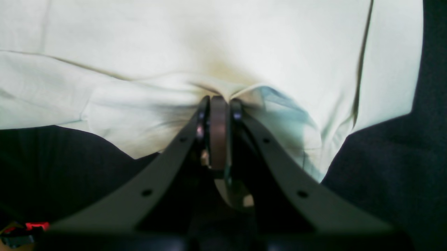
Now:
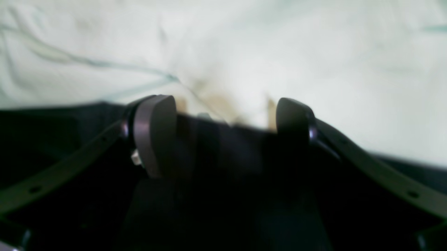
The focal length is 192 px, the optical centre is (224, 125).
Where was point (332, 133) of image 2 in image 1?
on the gripper
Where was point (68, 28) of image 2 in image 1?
out of view
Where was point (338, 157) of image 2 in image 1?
on the gripper
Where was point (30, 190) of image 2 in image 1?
on the gripper
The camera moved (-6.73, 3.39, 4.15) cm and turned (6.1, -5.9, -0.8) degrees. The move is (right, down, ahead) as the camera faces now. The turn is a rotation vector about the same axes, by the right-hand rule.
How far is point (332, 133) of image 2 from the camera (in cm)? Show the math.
Same point in image 1: it moves with the camera, so can't triangulate
Depth ≈ 7.6 cm
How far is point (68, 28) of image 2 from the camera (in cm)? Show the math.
Same point in image 1: out of view, so can't triangulate
Depth ≈ 19.5 cm
